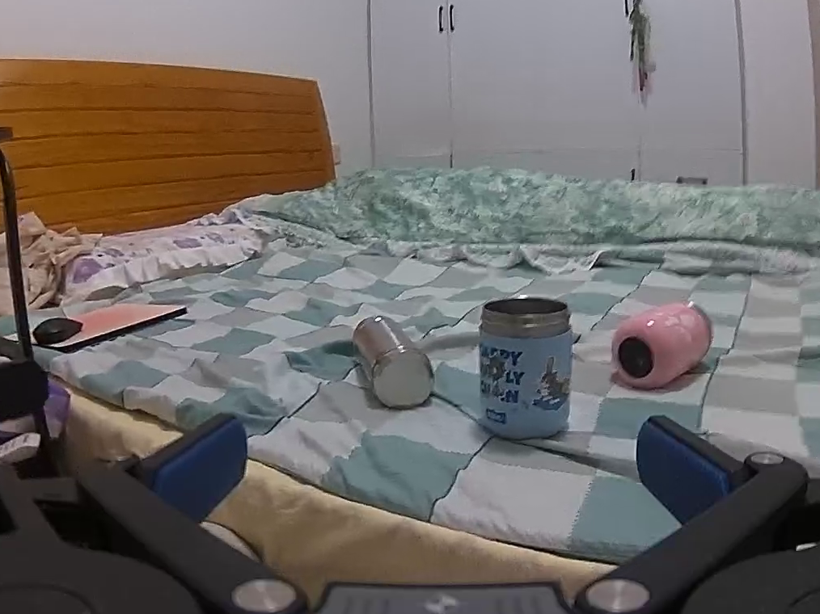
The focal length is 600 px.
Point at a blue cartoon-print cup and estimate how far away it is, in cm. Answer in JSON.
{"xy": [524, 370], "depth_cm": 48.8}
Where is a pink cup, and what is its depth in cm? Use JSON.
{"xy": [661, 343], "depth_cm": 59.0}
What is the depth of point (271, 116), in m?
2.159
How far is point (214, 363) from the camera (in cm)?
66.1
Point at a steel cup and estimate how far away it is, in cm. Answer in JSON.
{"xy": [392, 359], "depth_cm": 58.2}
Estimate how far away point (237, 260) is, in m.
1.388
